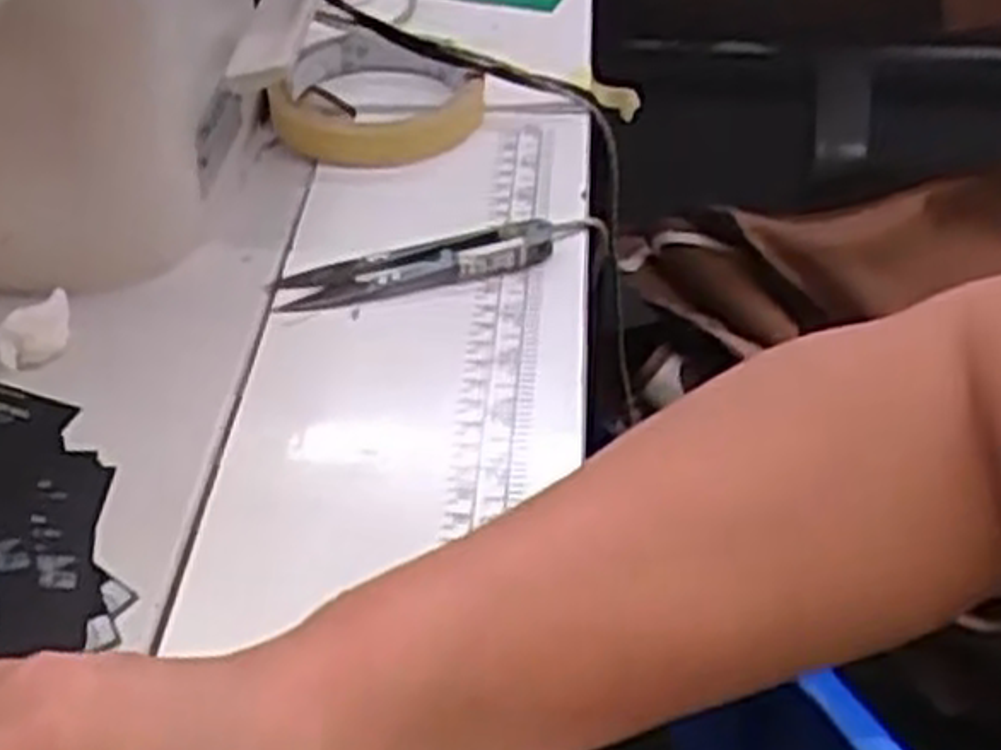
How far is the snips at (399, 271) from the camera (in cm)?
46.6
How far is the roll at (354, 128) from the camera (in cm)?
55.3
